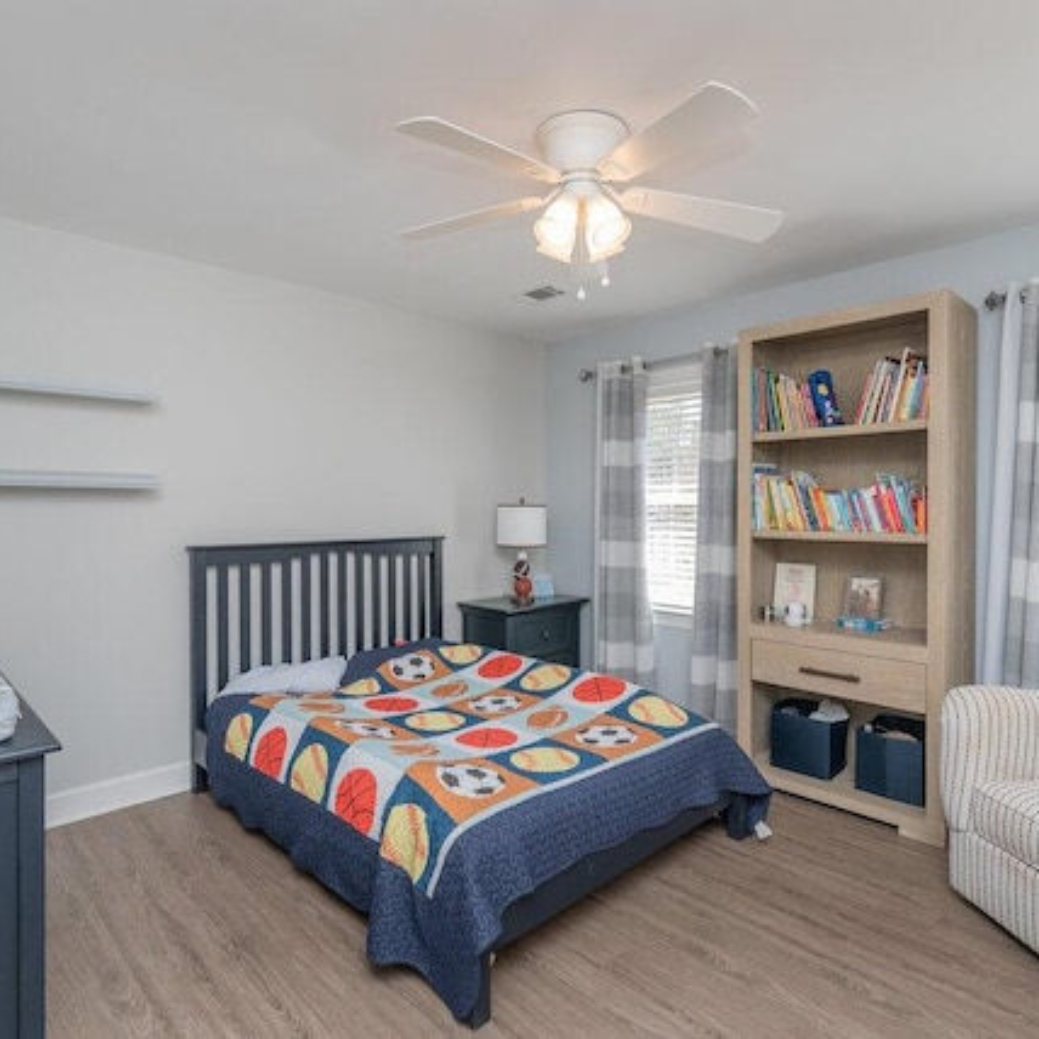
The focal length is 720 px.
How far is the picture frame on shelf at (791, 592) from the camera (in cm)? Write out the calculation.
Opposite edges: (803, 563), (803, 623)
Physical size ≈ 28.8 cm
Size in pixels = 623 - 563 = 60 px
Distance = focal length · physical size / size in pixels = 720 · 28.8 / 60 = 345.6 cm
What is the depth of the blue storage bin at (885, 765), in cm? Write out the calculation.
Opposite edges: (892, 714), (892, 801)
Physical size ≈ 35.1 cm
Size in pixels = 801 - 714 = 87 px
Distance = focal length · physical size / size in pixels = 720 · 35.1 / 87 = 290.5 cm
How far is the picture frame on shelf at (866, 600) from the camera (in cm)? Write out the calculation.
Opposite edges: (864, 574), (864, 620)
Physical size ≈ 20.5 cm
Size in pixels = 620 - 574 = 46 px
Distance = focal length · physical size / size in pixels = 720 · 20.5 / 46 = 320.9 cm
